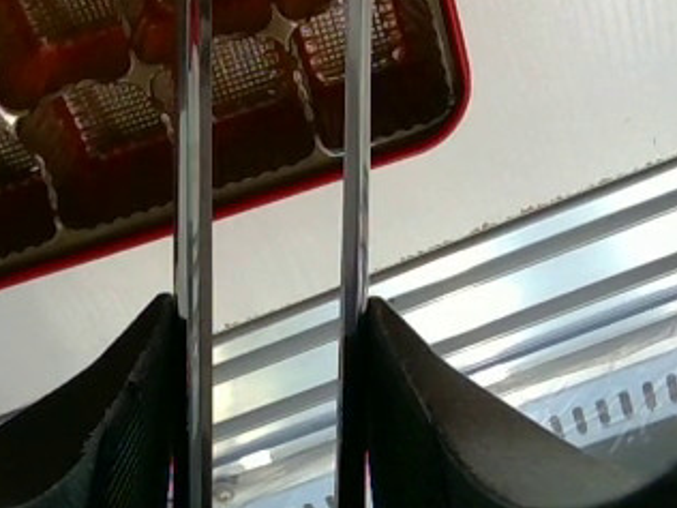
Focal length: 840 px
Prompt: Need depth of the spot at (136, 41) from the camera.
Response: Approximately 239 millimetres.

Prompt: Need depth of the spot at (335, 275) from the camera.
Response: Approximately 341 millimetres.

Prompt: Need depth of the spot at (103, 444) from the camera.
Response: Approximately 85 millimetres.

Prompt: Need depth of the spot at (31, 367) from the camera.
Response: Approximately 346 millimetres.

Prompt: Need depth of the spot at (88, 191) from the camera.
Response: Approximately 259 millimetres.

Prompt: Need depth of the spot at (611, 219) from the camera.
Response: Approximately 343 millimetres.

